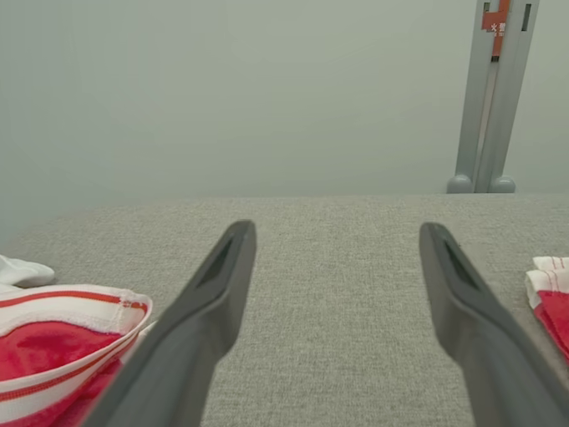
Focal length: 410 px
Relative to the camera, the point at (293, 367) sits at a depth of 0.212 m.
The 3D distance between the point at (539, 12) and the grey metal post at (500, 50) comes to 0.064 m.
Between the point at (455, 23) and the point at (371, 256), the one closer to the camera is the point at (371, 256).
